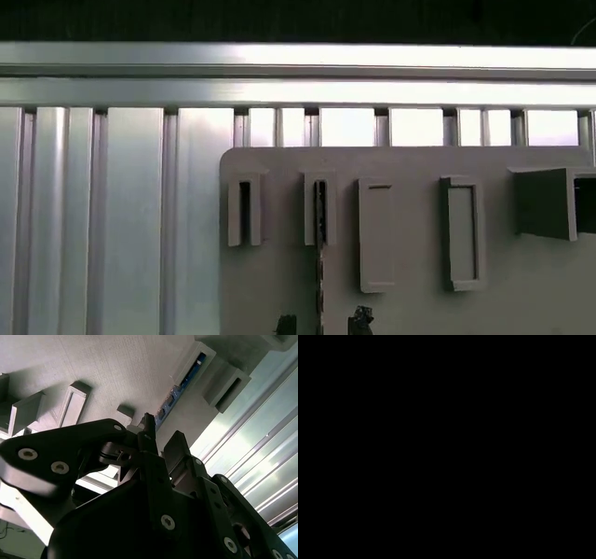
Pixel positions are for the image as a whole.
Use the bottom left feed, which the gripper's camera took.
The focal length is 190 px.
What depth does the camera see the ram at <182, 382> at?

5.9 inches, roughly.

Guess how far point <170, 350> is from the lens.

It's about 6.2 inches away.

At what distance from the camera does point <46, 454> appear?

Approximately 2.9 inches.

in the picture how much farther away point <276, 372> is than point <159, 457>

About 2.6 inches further away.

